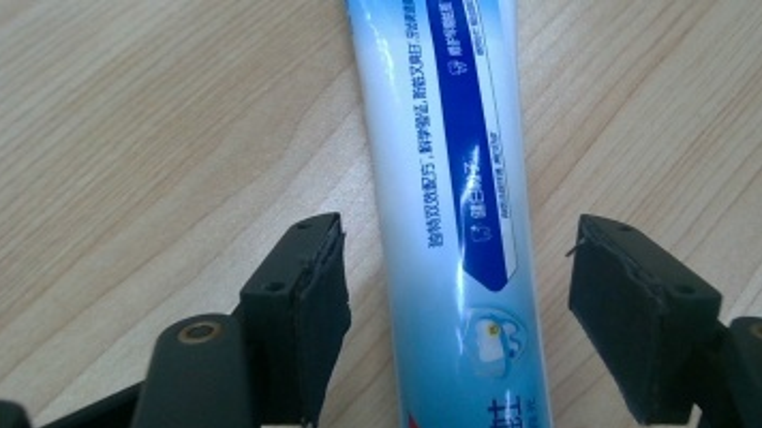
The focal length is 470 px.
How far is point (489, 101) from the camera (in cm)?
12.1
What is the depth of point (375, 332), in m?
0.14
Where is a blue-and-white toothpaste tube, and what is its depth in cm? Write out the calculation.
Position in the image: (435, 46)
Opposite edges: (388, 261), (529, 248)
Span in pixels = sqrt((529 - 388)^2 + (261 - 248)^2) = 142 px
Physical span: about 3.5 cm
Depth = focal length * physical span / span in pixels = 470 * 3.5 / 142 = 11.6 cm
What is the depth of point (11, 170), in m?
0.14
